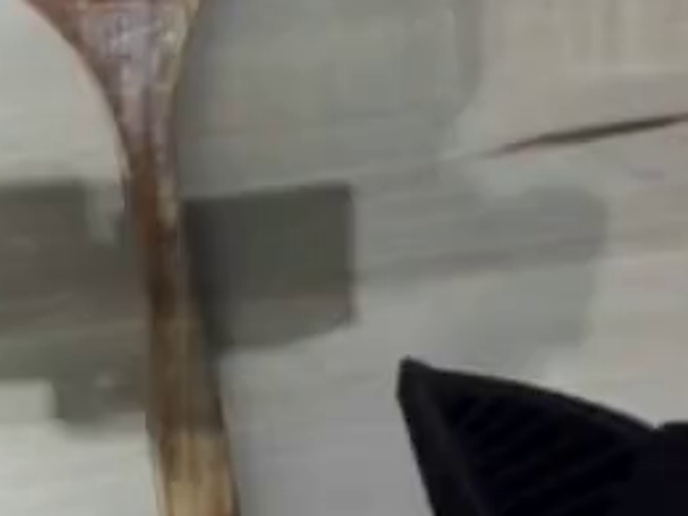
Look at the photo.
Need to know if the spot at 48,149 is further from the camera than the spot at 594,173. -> No
